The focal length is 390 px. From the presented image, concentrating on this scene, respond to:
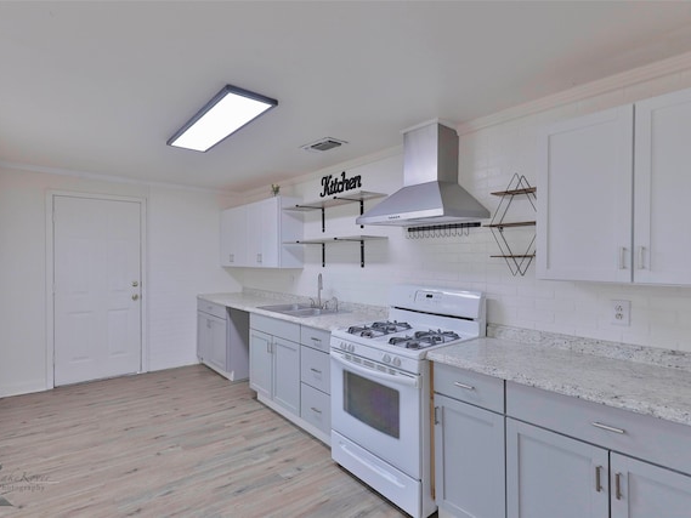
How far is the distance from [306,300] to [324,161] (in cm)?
151

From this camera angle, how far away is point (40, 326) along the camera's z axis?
13.3 feet

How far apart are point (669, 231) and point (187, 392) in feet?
13.6

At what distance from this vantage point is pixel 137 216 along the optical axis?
466 centimetres

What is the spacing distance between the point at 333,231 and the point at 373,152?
915 mm

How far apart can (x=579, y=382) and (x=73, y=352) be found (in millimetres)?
4806

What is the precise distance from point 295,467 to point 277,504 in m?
0.40

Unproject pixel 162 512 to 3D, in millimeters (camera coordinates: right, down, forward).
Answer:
(-1030, 1425, 2172)

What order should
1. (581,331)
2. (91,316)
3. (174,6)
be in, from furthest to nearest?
(91,316)
(581,331)
(174,6)

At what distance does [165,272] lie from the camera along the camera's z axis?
4885 millimetres

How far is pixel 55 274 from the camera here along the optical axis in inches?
163

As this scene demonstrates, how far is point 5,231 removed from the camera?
3860 millimetres

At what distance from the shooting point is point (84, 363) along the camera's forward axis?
14.2 ft

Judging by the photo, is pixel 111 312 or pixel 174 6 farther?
pixel 111 312

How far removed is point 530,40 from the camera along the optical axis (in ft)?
5.57

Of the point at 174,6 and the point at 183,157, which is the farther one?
the point at 183,157

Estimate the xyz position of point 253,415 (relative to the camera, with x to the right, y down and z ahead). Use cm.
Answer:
(-84, 142, 350)

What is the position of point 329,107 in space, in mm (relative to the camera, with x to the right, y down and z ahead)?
(-99, -947, 2425)

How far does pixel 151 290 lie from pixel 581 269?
15.0 ft

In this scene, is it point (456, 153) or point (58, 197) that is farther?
point (58, 197)

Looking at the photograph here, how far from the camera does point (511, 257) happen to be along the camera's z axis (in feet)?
8.06

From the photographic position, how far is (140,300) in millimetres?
4699

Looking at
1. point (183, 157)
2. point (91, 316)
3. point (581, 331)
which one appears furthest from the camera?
point (91, 316)
